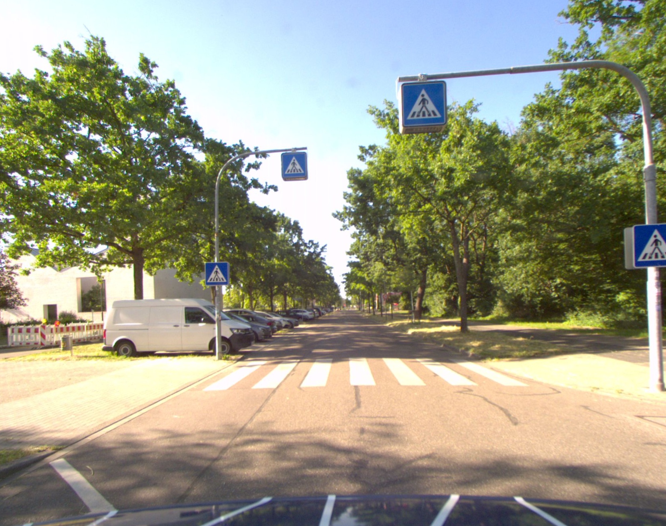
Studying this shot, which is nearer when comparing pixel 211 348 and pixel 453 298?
pixel 211 348

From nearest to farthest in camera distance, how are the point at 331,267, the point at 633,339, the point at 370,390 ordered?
the point at 370,390 < the point at 633,339 < the point at 331,267

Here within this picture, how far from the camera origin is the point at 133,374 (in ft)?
31.8

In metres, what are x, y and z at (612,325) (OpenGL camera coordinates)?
(13.64, -3.07, -17.48)

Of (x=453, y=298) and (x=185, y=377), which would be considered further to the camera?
(x=453, y=298)

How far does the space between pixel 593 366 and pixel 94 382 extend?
12.7 metres

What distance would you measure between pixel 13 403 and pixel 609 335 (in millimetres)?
19293

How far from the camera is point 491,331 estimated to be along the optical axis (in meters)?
19.8

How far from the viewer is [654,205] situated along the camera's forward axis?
16966 millimetres

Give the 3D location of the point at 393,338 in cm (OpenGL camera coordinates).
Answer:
(334, -416, -1970)

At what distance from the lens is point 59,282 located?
4547cm

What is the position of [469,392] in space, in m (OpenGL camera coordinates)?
(2.68, -2.53, -6.86)

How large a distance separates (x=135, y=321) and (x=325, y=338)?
396 inches

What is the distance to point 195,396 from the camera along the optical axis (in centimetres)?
714

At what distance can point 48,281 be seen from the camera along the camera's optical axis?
4585 centimetres

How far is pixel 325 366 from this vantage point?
10093mm

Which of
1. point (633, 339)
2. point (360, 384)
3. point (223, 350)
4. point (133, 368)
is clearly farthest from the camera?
point (633, 339)

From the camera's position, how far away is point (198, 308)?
12651 millimetres

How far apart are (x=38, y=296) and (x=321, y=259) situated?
43.6 metres

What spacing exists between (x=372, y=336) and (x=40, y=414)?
53.6 ft

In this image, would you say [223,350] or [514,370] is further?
[223,350]

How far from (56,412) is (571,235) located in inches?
895

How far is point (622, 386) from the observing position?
6.77 meters
